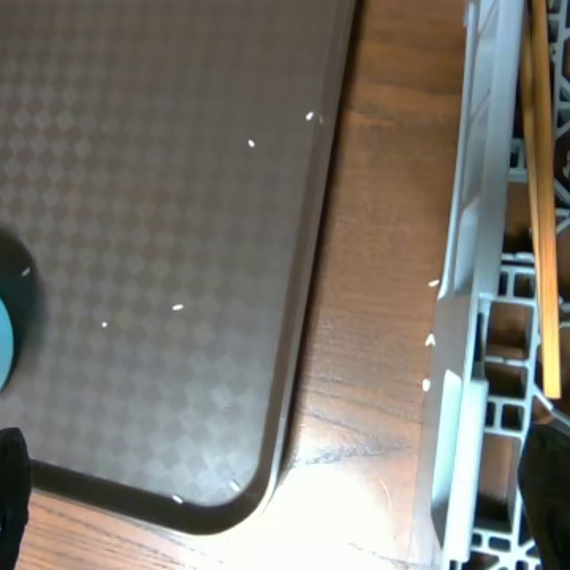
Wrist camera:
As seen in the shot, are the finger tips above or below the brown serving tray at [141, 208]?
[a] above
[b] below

[b]

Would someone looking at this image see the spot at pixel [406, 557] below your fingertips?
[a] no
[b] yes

[b]

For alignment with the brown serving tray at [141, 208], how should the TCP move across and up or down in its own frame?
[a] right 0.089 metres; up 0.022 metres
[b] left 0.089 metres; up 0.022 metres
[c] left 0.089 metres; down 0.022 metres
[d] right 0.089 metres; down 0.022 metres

[c]

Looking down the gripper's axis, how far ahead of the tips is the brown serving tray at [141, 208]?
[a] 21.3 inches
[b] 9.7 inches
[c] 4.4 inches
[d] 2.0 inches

[b]

